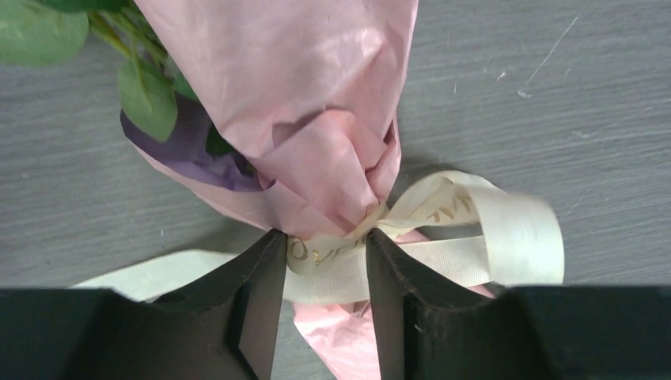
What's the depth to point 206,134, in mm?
about 126mm
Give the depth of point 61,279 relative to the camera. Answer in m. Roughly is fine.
about 0.18m
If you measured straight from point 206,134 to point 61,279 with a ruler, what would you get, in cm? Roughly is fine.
about 13cm
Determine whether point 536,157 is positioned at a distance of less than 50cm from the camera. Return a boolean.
true
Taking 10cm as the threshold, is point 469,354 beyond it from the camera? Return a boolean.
false
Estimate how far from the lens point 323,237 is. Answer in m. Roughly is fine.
about 0.14m
